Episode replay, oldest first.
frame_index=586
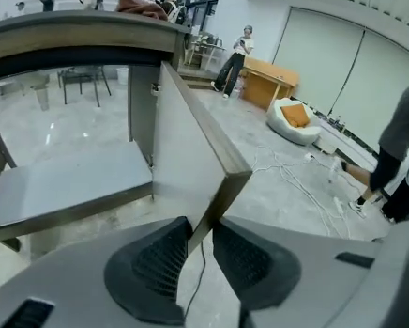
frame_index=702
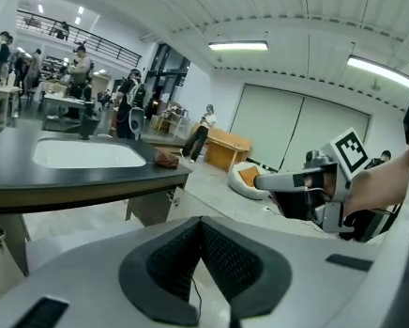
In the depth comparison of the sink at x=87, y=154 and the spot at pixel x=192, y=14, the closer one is the sink at x=87, y=154.
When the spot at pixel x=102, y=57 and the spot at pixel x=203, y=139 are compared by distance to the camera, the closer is the spot at pixel x=203, y=139.
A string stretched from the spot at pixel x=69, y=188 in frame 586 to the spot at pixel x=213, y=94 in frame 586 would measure 2.86 m.
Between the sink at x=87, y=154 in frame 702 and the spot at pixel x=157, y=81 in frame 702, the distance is 6.61 m.
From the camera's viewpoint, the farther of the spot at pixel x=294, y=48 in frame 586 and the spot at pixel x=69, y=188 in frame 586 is the spot at pixel x=294, y=48 in frame 586.
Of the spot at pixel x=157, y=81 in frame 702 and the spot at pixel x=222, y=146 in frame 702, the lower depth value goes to the spot at pixel x=222, y=146 in frame 702.
